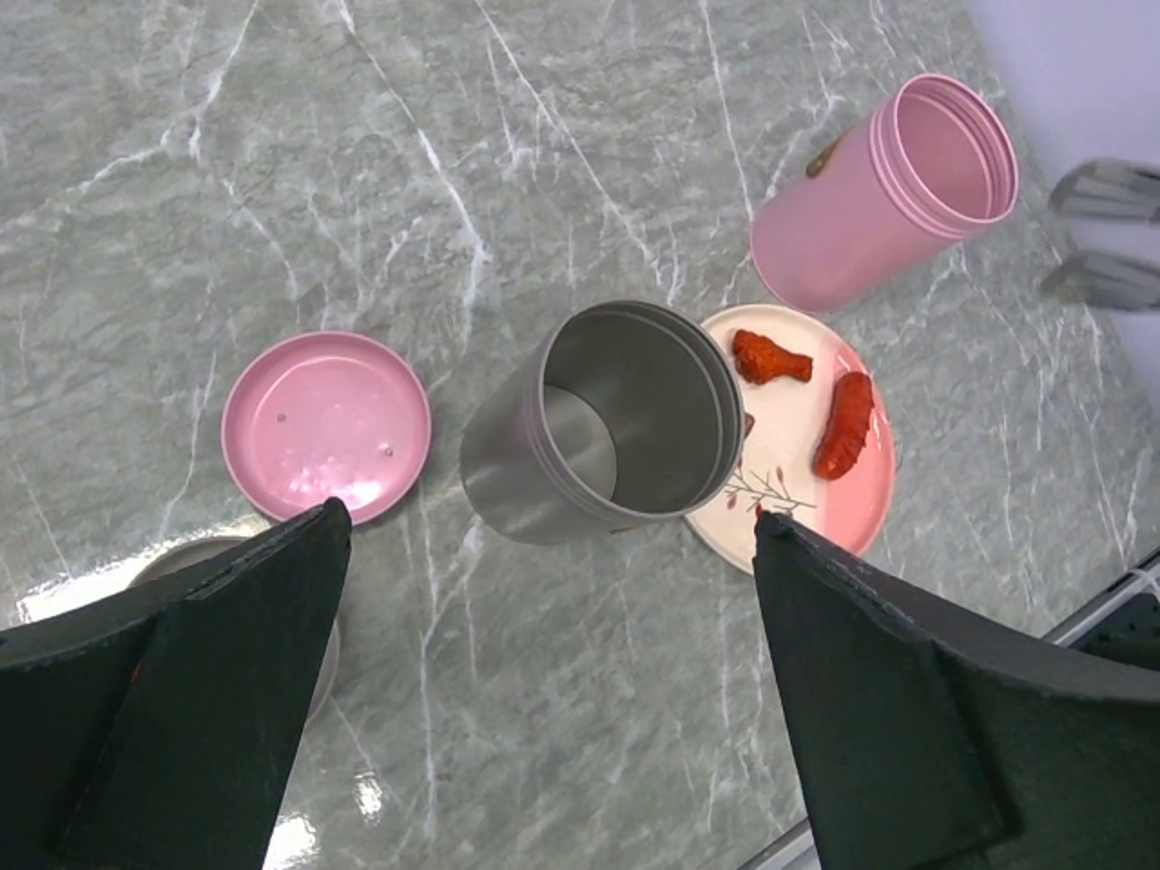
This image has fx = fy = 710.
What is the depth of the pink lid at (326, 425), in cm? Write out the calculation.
Actual size ≈ 11.2 cm
Endpoints: (224, 421), (430, 431)
Apparent size = √((430 − 224)² + (431 − 421)²) = 206 px
Depth = focal length × actual size / apparent size = 710 × 11.2 / 206 = 38.6 cm
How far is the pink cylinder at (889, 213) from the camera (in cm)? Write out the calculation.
Actual size ≈ 10.2 cm
Endpoints: (839, 138), (922, 262)
Apparent size = √((922 − 839)² + (262 − 138)²) = 149 px
Depth = focal length × actual size / apparent size = 710 × 10.2 / 149 = 48.6 cm
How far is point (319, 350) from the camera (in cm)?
41.0
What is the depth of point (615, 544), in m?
0.47
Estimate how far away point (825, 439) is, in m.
0.53
